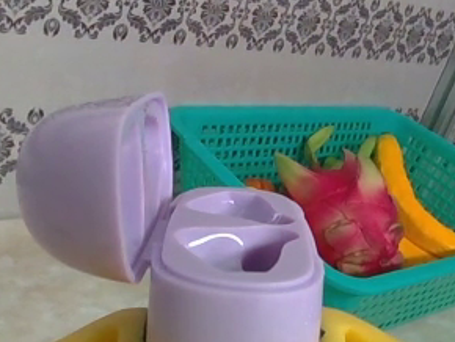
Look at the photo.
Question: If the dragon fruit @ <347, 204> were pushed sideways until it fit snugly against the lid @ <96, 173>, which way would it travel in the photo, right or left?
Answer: Left.

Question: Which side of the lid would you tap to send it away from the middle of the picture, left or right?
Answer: Right.

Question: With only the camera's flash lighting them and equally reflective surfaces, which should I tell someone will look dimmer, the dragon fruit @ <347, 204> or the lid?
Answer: The dragon fruit.

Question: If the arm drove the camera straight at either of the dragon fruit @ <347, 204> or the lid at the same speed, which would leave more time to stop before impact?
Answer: The dragon fruit.

